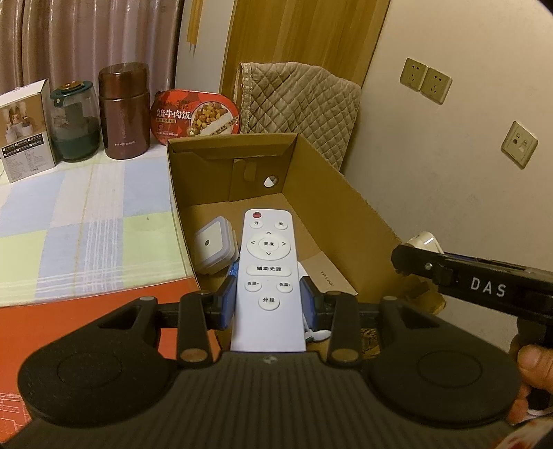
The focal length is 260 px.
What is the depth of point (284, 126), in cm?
68.4
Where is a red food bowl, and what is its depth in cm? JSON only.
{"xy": [195, 117], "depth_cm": 51.4}
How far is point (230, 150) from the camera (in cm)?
37.4
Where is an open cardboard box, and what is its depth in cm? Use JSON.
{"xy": [346, 207], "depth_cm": 33.7}
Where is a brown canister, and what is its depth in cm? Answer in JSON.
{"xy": [124, 111], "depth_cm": 41.9}
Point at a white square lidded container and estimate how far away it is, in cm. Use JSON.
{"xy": [214, 247], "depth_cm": 31.4}
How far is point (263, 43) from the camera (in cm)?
55.1
